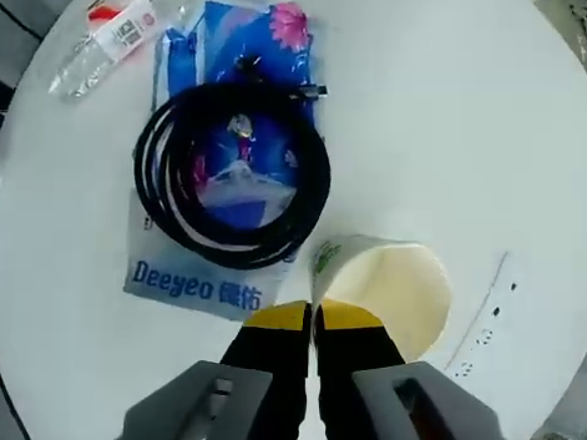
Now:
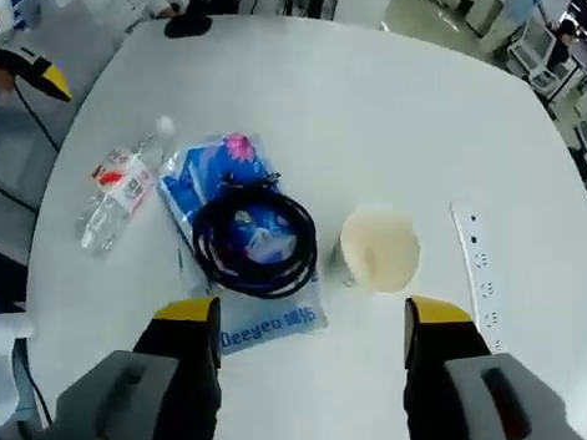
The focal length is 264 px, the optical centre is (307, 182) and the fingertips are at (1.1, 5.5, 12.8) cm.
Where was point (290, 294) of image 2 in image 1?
[247, 265]
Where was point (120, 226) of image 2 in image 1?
[98, 76]
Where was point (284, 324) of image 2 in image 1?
[215, 297]
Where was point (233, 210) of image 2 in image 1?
[232, 110]
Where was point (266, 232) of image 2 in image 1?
[248, 170]
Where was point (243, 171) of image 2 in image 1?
[277, 61]
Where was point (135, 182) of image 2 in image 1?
[130, 26]
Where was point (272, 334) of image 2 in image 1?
[194, 303]
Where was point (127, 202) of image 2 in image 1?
[113, 49]
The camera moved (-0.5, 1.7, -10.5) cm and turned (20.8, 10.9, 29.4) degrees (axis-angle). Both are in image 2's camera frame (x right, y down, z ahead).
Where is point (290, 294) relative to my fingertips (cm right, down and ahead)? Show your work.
Match in image 1: (247, 265)
Lens distortion: small
Corrected for the turn = (247, 265) rotated by (-20.8, -10.9, -29.4) degrees = (265, 437)
Disparity in y = 437 − 294 = 143 px
Pixels from centre = 437 − 182 = 255 px
Depth = (focal length × move down − pixels from centre × move ahead) ÷ disparity = (264 × 1.7 − 255 × (-10.5)) ÷ 143 = (448.8 − (-2677.5)) ÷ 143 = 3126.3 ÷ 143 = 21.9 cm
Right of the camera ≈ -1.5 cm
Down from the camera ≈ 10.0 cm
Offset = (right, down, depth) − fingertips = (-1.5, 10.0, 21.9) − (1.1, 5.5, 12.8) = (-2.6, 4.5, 9.1) cm
Between the fingers? no
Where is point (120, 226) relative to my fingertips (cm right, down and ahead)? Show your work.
Match in image 1: (98, 76)
Lens distortion: too large to triangulate
Depth by eye ≈ 22.8 cm
Right of the camera ≈ -20.1 cm
Down from the camera ≈ 4.7 cm
Offset = (right, down, depth) − fingertips = (-20.1, 4.7, 22.8) − (1.1, 5.5, 12.8) = (-21.2, -0.8, 10.0) cm
Between the fingers? no
